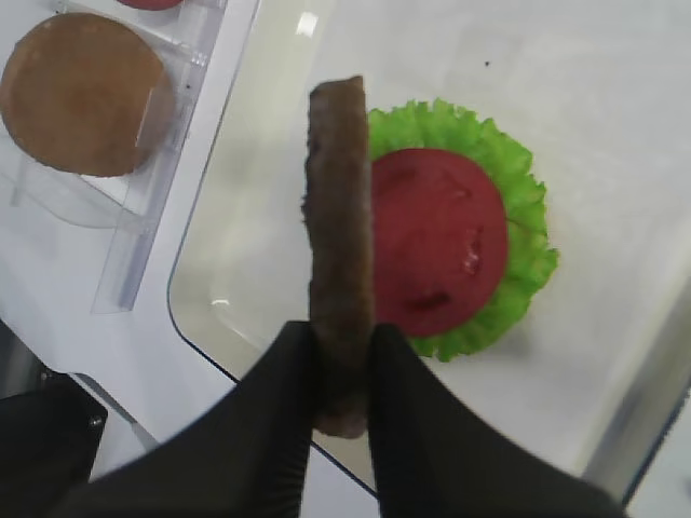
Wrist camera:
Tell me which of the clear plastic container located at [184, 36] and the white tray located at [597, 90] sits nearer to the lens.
The white tray
